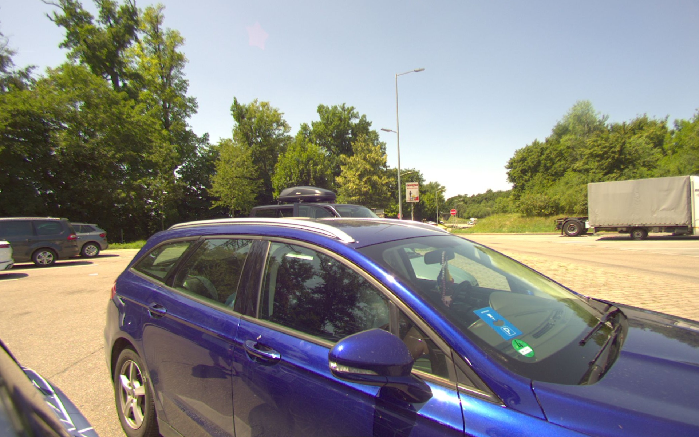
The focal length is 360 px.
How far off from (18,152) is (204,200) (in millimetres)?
21629

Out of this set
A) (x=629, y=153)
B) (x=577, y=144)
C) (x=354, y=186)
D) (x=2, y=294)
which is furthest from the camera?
(x=577, y=144)

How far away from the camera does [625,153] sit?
3513 centimetres

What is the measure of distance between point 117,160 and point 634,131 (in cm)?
5162

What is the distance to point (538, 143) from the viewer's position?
4887 cm

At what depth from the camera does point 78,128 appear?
84.2 ft

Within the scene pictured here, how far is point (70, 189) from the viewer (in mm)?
23460

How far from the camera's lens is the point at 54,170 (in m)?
24.9

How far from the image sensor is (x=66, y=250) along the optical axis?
42.9 feet

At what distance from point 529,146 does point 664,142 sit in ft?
46.8

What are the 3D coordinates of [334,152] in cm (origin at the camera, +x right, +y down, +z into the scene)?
(-195, -1279, 7316)

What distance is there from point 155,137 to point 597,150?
4140cm

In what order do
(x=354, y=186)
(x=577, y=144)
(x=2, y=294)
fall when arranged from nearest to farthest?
(x=2, y=294), (x=354, y=186), (x=577, y=144)

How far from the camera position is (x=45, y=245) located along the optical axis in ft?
41.5

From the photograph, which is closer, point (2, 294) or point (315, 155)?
point (2, 294)

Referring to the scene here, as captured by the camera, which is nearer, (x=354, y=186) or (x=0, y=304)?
(x=0, y=304)

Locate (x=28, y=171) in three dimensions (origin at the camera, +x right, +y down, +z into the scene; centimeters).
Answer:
(-1964, -277, 2264)

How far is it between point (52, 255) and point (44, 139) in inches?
707

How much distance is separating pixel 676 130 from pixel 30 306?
54.2m

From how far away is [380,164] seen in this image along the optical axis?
24.2 m

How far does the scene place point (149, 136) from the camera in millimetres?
30042

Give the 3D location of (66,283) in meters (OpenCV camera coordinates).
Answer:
(-6.96, 1.62, 9.11)

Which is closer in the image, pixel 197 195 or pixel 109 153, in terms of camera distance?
pixel 109 153
